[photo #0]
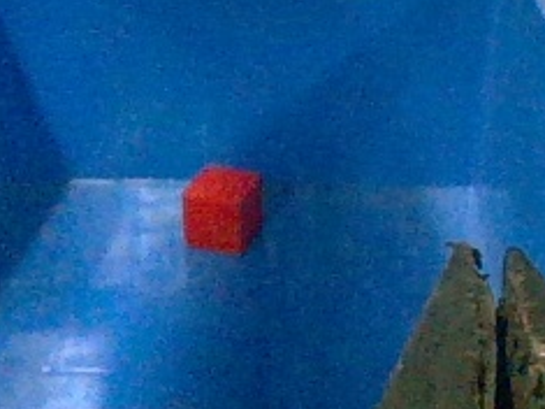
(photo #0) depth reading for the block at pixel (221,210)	52.4cm
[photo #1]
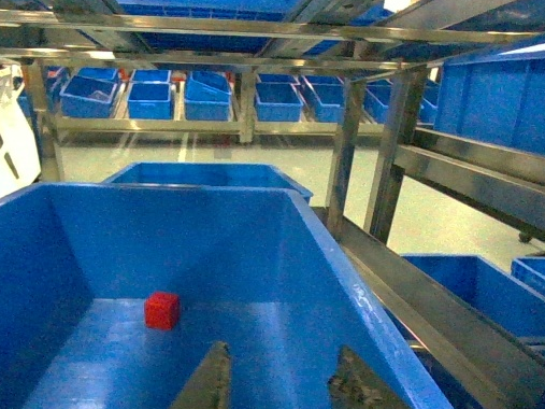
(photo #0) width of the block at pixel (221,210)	4.5cm
